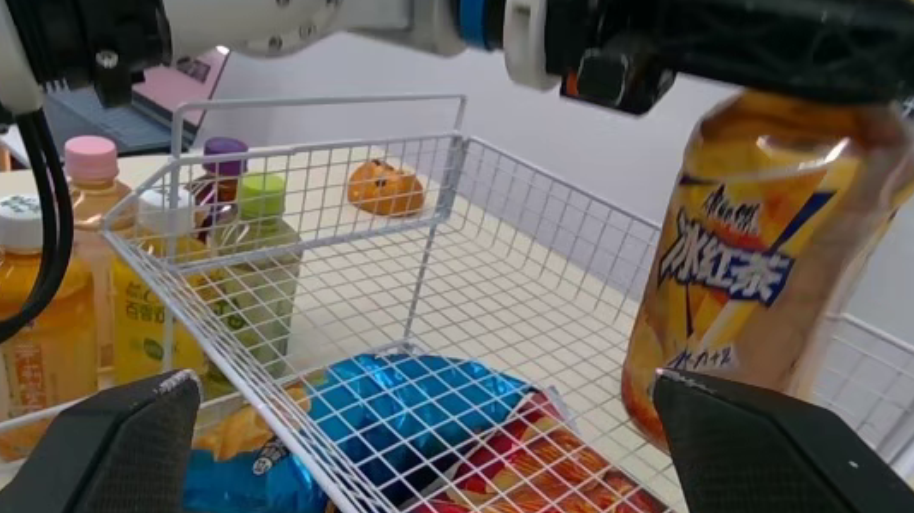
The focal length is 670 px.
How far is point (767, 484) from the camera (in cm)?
7.4
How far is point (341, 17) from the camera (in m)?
0.222
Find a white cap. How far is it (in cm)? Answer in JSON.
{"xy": [16, 214], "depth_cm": 31.7}
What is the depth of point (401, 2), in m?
0.220
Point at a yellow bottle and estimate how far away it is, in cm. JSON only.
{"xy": [132, 344], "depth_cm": 38.9}
